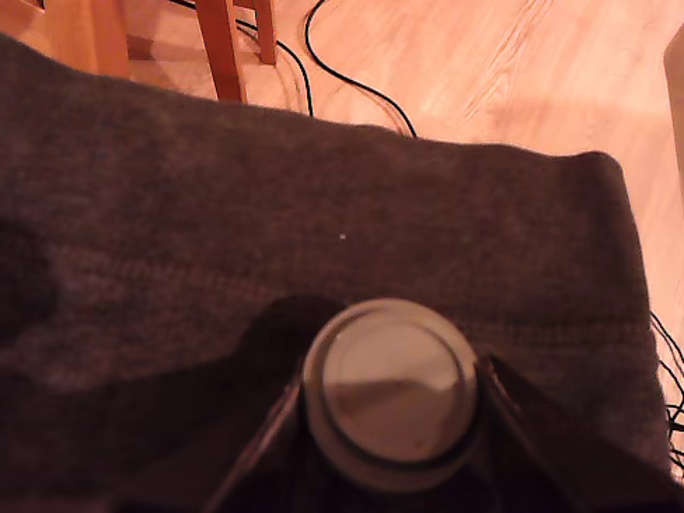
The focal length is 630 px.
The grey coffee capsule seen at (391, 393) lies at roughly 0.114 meters from the camera.
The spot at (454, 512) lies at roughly 0.142 meters from the camera.
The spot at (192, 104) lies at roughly 0.190 meters from the camera.
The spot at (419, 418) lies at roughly 0.112 meters from the camera.
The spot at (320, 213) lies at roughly 0.175 meters from the camera.
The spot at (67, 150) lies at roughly 0.172 meters from the camera.
